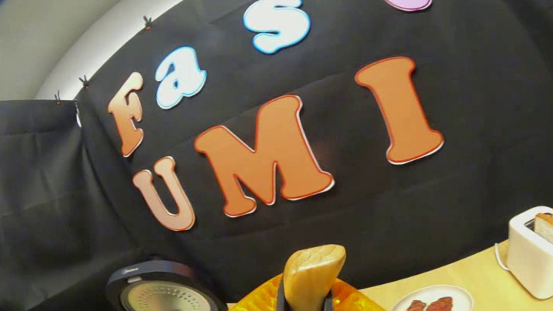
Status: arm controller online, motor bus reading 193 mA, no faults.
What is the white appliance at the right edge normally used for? It is a toaster, which is normally used for browning slices of bread.
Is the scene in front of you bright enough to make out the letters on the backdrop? Yes, the scene is well lit and the letters stand out clearly against the black cloth.
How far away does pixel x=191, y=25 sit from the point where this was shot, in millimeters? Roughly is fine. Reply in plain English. Estimated at 741 millimetres.
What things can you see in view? I can see large cut-out letters on a black cloth backdrop, a white toaster with bread in it, a white plate with reddish-brown food, a round dark appliance and a light wooden table.
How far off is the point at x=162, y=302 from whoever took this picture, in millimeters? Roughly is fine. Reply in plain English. The camera is 356 millimetres from the point at x=162, y=302.
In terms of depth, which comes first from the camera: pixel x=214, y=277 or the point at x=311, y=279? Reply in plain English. the point at x=311, y=279
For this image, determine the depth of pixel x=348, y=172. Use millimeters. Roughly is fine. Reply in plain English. 634 millimetres or so.
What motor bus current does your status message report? The status message reports a motor bus current of 193 mA.
